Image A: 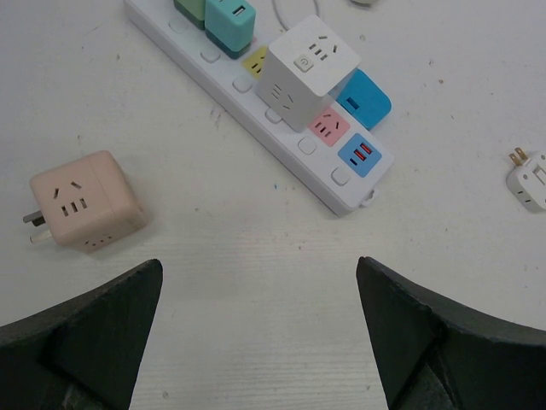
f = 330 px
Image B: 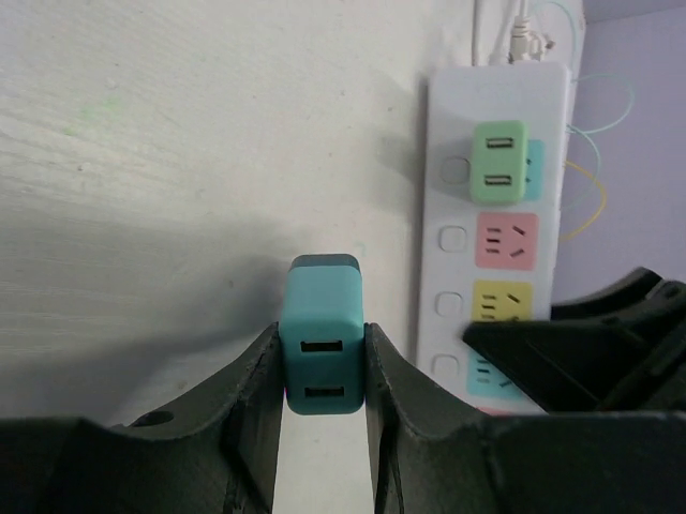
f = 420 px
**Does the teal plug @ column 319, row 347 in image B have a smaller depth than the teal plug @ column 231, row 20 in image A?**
yes

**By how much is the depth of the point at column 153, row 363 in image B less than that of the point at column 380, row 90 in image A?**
21.8 cm

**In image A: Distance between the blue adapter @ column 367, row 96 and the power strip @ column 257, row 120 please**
~12.5 cm

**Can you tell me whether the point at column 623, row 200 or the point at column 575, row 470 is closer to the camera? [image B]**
the point at column 575, row 470

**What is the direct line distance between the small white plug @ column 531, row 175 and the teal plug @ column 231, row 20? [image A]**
~35.9 cm

